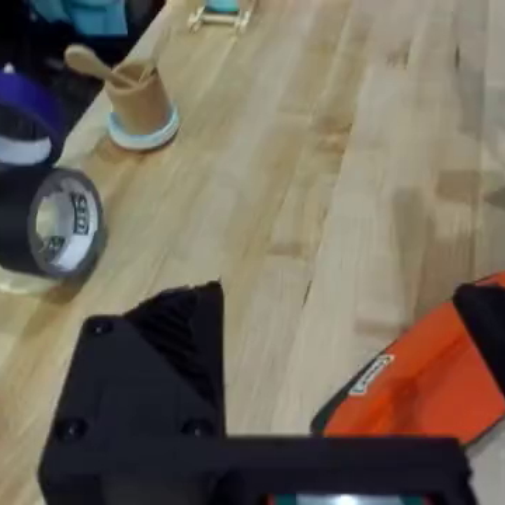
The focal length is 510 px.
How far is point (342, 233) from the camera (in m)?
0.48
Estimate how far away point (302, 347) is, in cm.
41.7
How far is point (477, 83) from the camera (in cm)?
60.6
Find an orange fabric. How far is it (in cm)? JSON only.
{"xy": [432, 394], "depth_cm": 32.8}
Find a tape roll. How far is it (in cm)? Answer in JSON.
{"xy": [27, 243], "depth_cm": 39.0}
